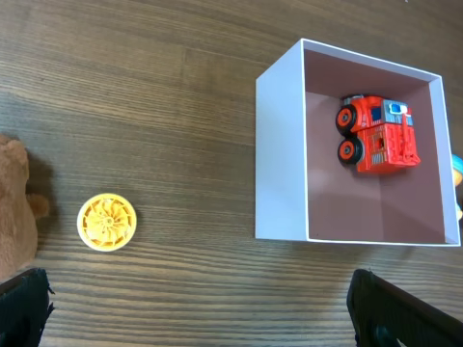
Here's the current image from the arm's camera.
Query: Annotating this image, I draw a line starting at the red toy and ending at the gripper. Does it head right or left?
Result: Left
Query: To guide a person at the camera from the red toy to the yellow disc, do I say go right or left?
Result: Left
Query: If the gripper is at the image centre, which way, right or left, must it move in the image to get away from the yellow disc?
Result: Right
